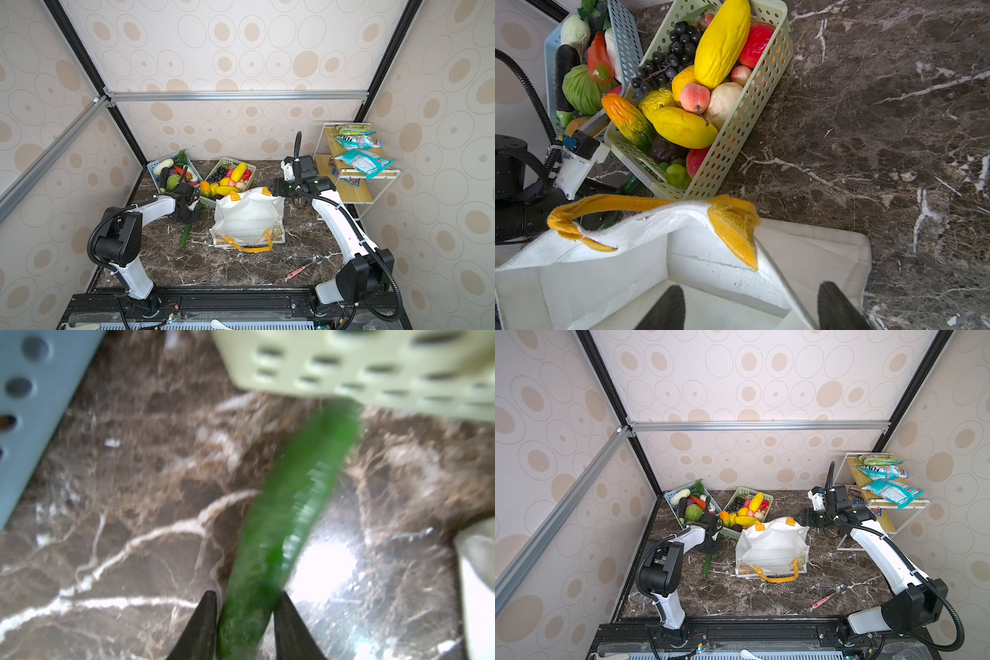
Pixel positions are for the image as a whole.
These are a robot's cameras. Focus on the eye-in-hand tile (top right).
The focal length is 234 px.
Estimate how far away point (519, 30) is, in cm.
59.3
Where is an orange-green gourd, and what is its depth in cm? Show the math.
Position in the image: (627, 118)
Endpoints: (619, 130), (640, 110)
Span in the image = √((640 − 619)² + (130 − 110)²) = 29 px
Real span ≈ 4.5 cm
Depth = focal length × real span ÷ span in the image = 234 × 4.5 ÷ 29 = 36.3 cm
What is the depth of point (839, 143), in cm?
32.4
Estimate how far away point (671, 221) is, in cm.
18.5
